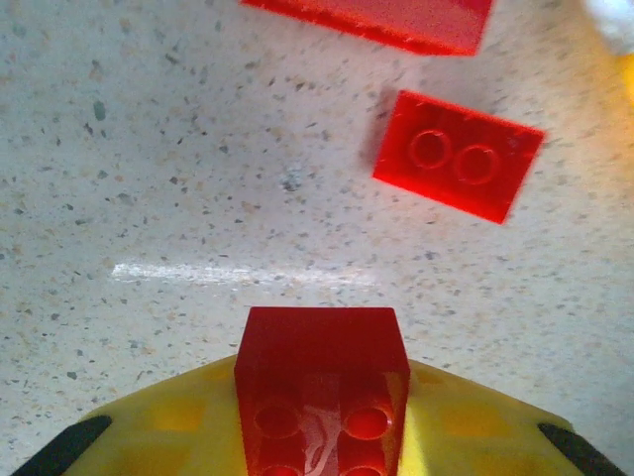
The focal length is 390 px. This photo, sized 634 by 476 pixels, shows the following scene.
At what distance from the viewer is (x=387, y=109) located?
0.137 m

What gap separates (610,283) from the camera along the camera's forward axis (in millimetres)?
213

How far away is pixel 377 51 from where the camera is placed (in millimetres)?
128

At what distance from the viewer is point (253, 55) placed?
0.389 ft

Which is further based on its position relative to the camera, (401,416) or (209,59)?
(209,59)

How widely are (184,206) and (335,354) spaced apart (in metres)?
0.084

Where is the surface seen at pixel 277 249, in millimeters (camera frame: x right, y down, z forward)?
(-15, 5, 151)

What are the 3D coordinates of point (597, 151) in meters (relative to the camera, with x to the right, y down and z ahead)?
(0.125, -0.038, 0.169)

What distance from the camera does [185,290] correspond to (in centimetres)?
14.9

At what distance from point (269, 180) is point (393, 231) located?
0.186ft

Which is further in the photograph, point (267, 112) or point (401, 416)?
point (267, 112)

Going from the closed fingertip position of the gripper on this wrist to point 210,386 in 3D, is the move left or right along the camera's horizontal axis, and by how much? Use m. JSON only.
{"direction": "left", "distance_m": 0.022}

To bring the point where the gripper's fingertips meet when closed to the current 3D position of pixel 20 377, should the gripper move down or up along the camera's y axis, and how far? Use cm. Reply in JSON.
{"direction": "down", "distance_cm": 2.0}

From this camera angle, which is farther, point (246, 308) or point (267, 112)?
point (246, 308)

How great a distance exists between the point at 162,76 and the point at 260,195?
0.049 m

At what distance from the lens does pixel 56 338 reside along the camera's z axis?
144 millimetres

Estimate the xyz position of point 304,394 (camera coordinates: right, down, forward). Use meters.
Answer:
(-0.002, 0.030, 0.074)

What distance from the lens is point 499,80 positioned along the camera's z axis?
143 mm

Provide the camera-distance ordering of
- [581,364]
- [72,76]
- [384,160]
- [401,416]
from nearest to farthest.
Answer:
[401,416] → [72,76] → [384,160] → [581,364]

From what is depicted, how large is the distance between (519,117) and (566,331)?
0.459ft

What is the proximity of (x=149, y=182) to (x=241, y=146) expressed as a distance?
1.30 inches

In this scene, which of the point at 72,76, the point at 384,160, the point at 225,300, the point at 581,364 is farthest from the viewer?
the point at 581,364

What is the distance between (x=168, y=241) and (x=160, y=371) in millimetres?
62

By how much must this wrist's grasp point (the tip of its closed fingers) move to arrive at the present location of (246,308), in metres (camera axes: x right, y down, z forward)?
(-0.031, -0.005, 0.066)

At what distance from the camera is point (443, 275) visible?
0.178m

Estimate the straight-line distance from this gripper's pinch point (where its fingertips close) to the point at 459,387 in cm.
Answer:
3.3

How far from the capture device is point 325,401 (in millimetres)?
74
